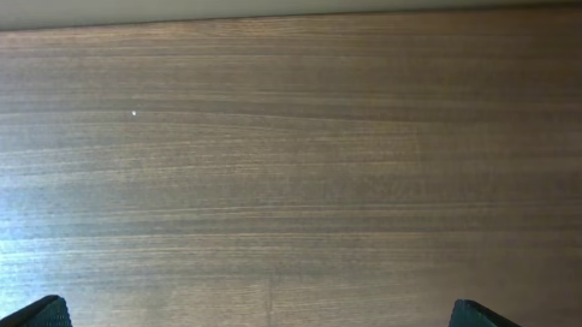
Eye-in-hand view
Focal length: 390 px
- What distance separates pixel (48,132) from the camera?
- 38.9 cm
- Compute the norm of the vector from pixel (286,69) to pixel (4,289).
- 36.1 cm
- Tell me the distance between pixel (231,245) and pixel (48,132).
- 22.5 cm
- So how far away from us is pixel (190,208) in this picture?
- 38.6 cm
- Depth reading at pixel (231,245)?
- 38.1 cm
